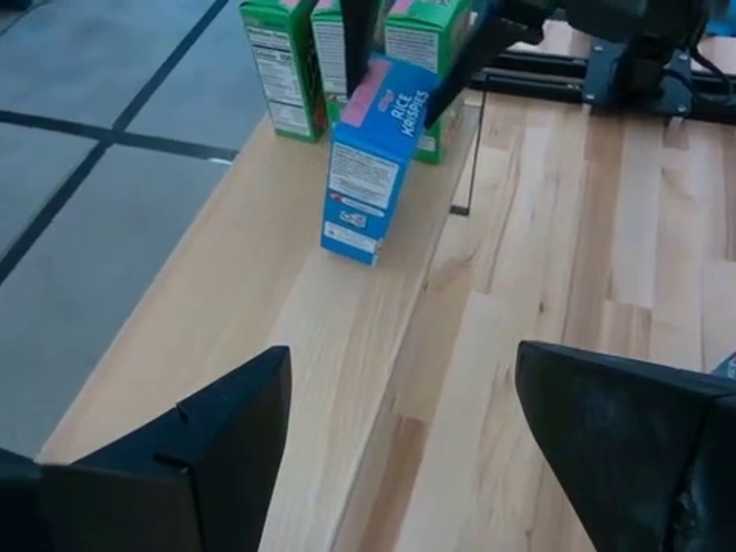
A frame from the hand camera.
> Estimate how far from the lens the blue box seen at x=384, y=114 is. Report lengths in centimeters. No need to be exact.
27 cm
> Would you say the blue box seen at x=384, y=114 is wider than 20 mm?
yes
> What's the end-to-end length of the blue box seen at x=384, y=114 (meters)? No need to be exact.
0.13 m
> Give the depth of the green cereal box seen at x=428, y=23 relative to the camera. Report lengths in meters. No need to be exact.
0.32 m
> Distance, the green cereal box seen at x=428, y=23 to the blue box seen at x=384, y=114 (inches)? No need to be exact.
4 in
